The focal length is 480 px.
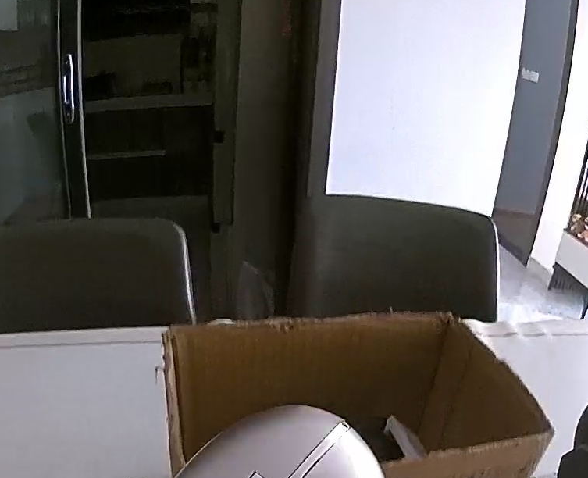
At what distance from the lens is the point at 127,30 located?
9.530 ft

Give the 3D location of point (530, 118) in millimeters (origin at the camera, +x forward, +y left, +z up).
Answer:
(3424, -1839, 1060)

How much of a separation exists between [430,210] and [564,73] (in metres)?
2.466

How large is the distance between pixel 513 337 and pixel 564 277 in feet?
7.727

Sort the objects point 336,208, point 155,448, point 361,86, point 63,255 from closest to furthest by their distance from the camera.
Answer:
1. point 155,448
2. point 63,255
3. point 336,208
4. point 361,86

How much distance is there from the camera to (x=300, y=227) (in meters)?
0.830

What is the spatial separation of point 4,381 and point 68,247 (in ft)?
0.710

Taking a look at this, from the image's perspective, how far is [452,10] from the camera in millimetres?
1311

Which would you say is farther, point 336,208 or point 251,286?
point 251,286

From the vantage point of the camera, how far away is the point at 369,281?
823 mm

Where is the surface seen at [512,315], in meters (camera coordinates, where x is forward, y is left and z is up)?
(2.306, -1.142, -0.344)

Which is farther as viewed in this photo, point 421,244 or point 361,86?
point 361,86

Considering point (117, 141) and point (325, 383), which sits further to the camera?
point (117, 141)

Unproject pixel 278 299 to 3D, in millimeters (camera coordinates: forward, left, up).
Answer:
(1821, 59, -230)

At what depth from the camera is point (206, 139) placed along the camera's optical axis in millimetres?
3151

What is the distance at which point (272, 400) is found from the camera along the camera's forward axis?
1.204 ft

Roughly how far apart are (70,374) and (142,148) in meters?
2.824

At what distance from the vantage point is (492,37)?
4.455 feet

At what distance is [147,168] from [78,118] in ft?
6.117

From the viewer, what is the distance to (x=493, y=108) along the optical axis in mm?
1451

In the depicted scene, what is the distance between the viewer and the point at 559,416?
0.493m

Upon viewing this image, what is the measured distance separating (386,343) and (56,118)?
4.357 feet

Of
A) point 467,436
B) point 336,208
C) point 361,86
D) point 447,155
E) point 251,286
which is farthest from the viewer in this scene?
point 251,286
